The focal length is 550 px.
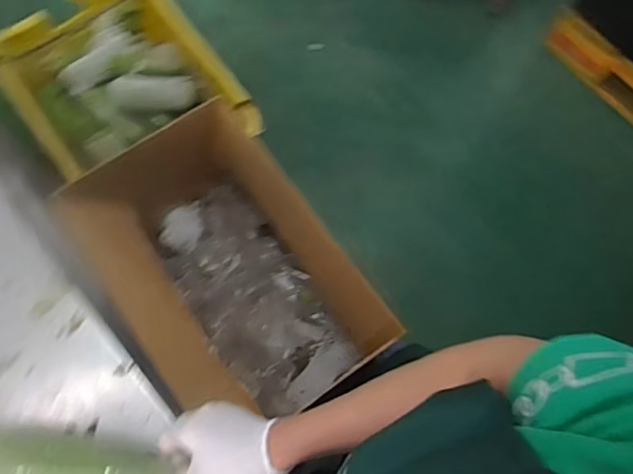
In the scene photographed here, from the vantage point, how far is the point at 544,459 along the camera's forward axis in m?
0.250

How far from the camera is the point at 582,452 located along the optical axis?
0.231m

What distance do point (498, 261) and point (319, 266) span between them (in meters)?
0.662

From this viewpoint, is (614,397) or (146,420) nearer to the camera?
(614,397)

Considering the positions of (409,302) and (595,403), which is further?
(409,302)

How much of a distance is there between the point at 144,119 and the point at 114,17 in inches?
10.44

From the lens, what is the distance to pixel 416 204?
1.495 metres

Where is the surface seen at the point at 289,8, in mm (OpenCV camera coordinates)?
(-75, -629, 1506)

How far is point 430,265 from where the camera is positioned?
4.758 ft

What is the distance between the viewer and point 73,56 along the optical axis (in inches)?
51.76

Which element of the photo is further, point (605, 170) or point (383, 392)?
point (605, 170)

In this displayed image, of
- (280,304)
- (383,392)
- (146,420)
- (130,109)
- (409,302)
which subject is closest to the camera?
(383,392)

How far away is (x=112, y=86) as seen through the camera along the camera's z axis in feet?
4.057

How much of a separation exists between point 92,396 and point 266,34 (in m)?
1.168

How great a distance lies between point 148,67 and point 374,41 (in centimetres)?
63.3

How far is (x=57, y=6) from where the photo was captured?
60.12 inches

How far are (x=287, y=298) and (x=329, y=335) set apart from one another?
118 mm

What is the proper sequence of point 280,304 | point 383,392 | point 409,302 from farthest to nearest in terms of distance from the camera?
point 409,302, point 280,304, point 383,392

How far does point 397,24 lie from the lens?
1.544 metres

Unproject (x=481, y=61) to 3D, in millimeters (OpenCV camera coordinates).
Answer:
(456, -485, 1513)

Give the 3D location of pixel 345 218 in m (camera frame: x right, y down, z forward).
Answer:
(0.078, -0.051, 1.491)

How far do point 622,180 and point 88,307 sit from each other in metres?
1.374

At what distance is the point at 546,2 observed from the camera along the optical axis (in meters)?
1.412
